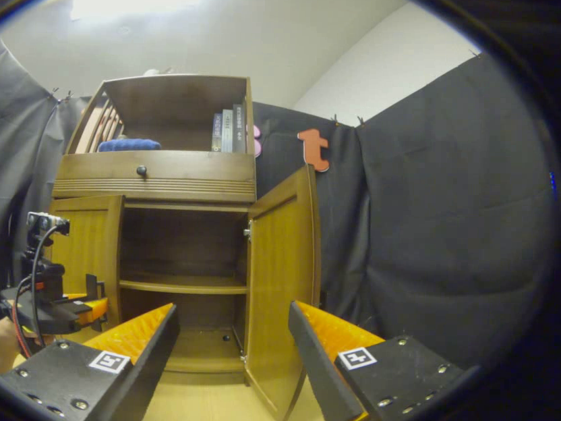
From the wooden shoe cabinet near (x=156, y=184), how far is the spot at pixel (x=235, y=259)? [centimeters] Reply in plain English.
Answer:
Straight-line distance, the wooden shoe cabinet near (x=156, y=184) to the spot at pixel (x=235, y=259): 47.9 cm.
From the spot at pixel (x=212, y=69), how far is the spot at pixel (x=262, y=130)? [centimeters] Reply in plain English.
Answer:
Straight-line distance, the spot at pixel (x=212, y=69) to the spot at pixel (x=262, y=130): 160.2 cm.
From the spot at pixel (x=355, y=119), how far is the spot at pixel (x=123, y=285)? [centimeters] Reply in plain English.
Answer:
Straight-line distance, the spot at pixel (x=355, y=119) to the spot at pixel (x=123, y=285): 173.6 cm.
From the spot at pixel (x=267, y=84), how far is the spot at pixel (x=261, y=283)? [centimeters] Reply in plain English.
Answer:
Straight-line distance, the spot at pixel (x=267, y=84) to the spot at pixel (x=261, y=283): 265.9 cm.
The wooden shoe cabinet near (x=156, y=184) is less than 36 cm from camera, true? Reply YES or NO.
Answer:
NO
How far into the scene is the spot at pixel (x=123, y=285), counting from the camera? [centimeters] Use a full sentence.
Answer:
The spot at pixel (x=123, y=285) appears at a camera distance of 37.6 cm.
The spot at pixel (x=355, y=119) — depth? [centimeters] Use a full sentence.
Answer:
The distance between the lens and the spot at pixel (x=355, y=119) is 145.1 cm.
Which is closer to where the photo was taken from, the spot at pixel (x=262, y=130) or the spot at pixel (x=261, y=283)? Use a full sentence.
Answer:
Between the spot at pixel (x=261, y=283) and the spot at pixel (x=262, y=130), the nearer to the camera turns out to be the spot at pixel (x=261, y=283).
